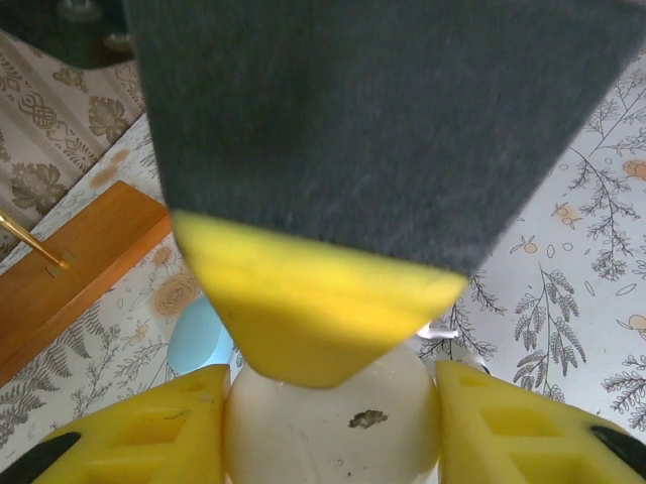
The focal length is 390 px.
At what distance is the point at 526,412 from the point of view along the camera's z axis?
0.07 metres

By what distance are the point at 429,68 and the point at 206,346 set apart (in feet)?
0.84

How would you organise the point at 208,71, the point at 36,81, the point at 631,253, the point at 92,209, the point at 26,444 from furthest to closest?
1. the point at 36,81
2. the point at 92,209
3. the point at 26,444
4. the point at 631,253
5. the point at 208,71

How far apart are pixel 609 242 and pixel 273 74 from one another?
0.29 m

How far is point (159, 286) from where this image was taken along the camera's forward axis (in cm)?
34.8

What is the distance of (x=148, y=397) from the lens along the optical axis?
2.86 inches

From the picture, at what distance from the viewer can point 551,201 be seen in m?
0.29

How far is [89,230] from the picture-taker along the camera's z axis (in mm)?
407

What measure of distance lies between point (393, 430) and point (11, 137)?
1.872ft

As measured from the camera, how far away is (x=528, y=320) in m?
0.24

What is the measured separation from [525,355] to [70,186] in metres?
0.57

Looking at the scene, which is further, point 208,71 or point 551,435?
point 551,435

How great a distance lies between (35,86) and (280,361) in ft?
1.93

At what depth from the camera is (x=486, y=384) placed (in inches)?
3.00

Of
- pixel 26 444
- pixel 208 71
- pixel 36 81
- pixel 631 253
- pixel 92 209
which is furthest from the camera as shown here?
pixel 36 81

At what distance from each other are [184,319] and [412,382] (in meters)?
0.24

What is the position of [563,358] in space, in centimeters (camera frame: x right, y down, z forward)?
(13.4, 6.5, 21.9)

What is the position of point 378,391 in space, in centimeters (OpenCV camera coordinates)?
(1.0, 2.9, 7.6)

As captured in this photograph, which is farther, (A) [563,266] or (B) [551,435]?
(A) [563,266]

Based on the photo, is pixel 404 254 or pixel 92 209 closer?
pixel 404 254

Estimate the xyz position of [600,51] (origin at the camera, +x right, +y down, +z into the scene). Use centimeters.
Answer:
(2.8, -1.9, 3.9)

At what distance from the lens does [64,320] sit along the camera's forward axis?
34.4 centimetres

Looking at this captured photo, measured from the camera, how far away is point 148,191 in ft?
1.49
